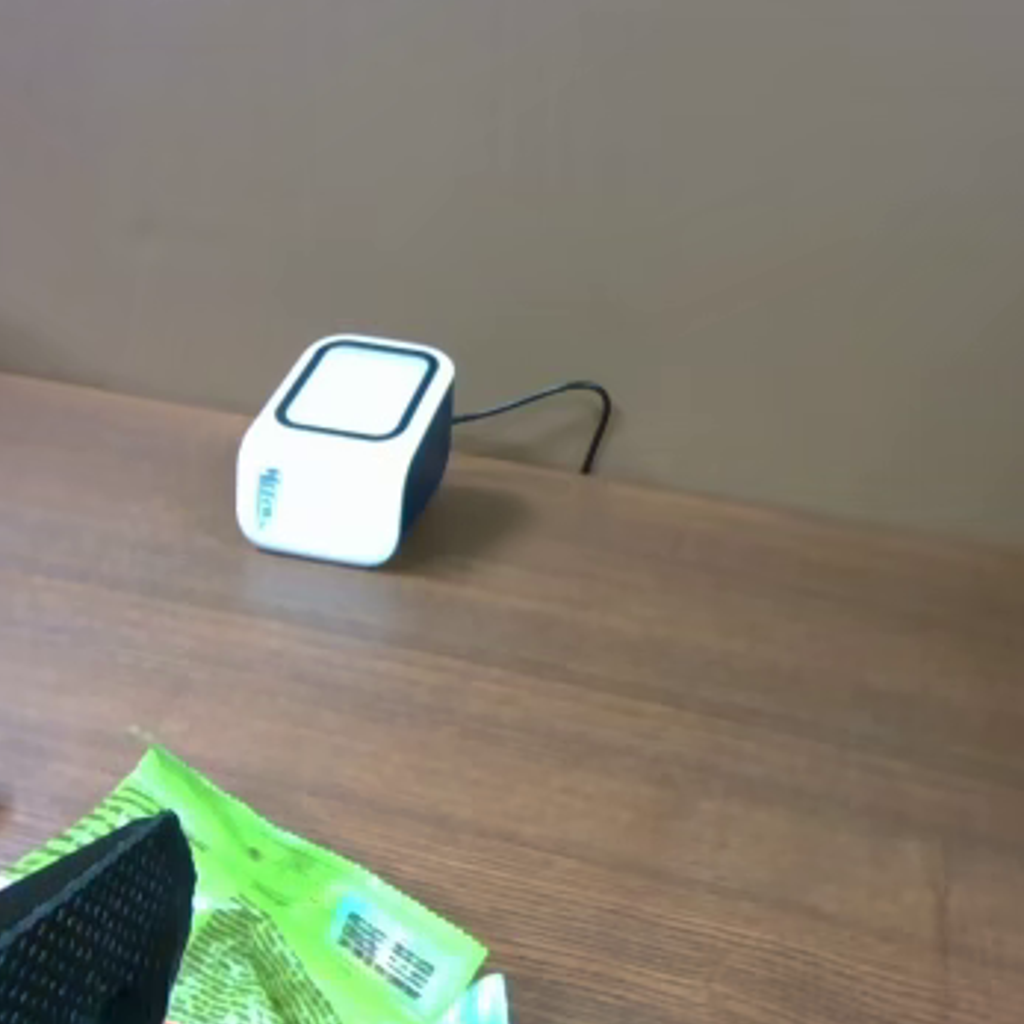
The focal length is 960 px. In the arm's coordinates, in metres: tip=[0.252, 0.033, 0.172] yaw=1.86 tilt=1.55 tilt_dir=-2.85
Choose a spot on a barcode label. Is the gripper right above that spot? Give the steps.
Barcode label: pixel (376, 942)
Going straight down, the gripper lands: below the picture
Error right in the picture ~ -0.058 m
Error up in the picture ~ 0.116 m
Picture right, in the arm's axes = (cos(yaw), sin(yaw)) = (cos(1.86), sin(1.86)) = (-0.285, 0.958)
Picture up, in the arm's axes = (-sin(yaw), cos(yaw)) = (-0.958, -0.285)
Move = error right * picture right + error up * picture up = -0.058 * (-0.285, 0.958) + 0.116 * (-0.958, -0.285) = (-0.095, -0.089) m
New position = tip + move = (0.252, 0.033) + (-0.095, -0.089) = (0.157, -0.056) m
Length of the move = sqrt((-0.095)**2 + (-0.089)**2) = 0.130 m
Lined up (within 0.02 m)? 0.130 >= 0.02, so no
